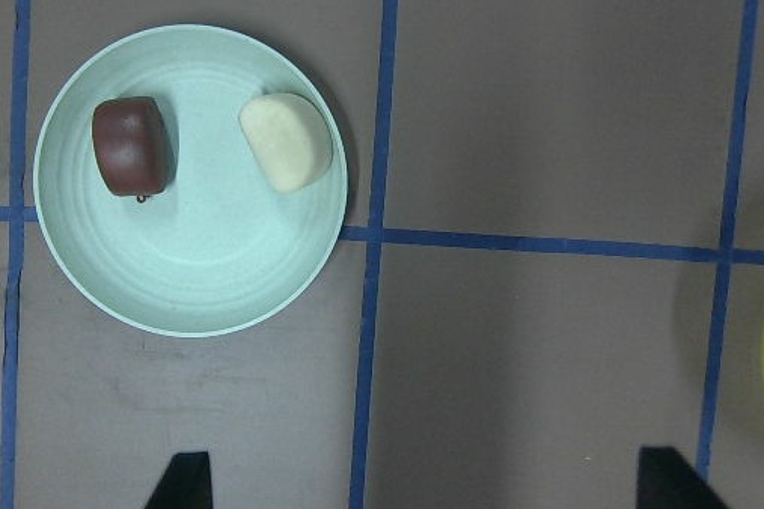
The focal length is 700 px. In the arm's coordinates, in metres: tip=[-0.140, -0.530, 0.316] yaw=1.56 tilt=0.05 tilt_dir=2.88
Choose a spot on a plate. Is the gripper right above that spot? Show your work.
Plate: at (202, 259)
Where the gripper would land: (378, 274)
Offset right in the image: about -0.120 m
Offset up in the image: about 0.013 m
Image right, in the arm's axes = (cos(yaw), sin(yaw)) = (cos(1.56), sin(1.56)) = (0.011, 1.000)
Image up, in the arm's axes = (-sin(yaw), cos(yaw)) = (-1.000, 0.011)
Move = offset right * image right + offset up * image up = -0.120 * (0.011, 1.000) + 0.013 * (-1.000, 0.011) = (-0.014, -0.120) m
Goal = tip + move = (-0.140, -0.530) + (-0.014, -0.120) = (-0.154, -0.650) m
Length of the move = sqrt((-0.014)^2 + (-0.120)^2) = 0.121 m
Lined up (within 0.02 m)? 0.121 >= 0.02, so no
